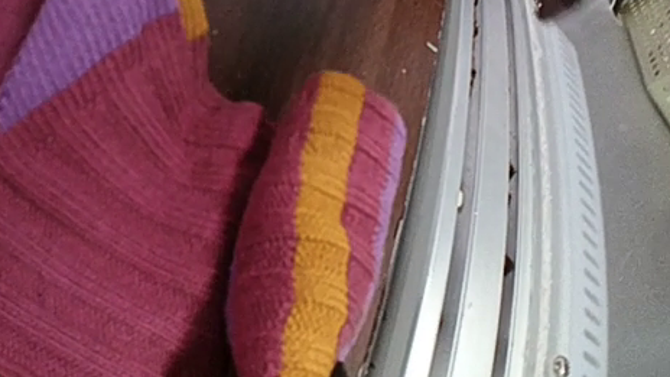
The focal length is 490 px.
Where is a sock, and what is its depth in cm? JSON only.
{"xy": [306, 257], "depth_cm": 8.4}
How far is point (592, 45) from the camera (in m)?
0.383
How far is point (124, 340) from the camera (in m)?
0.080
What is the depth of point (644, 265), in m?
0.242
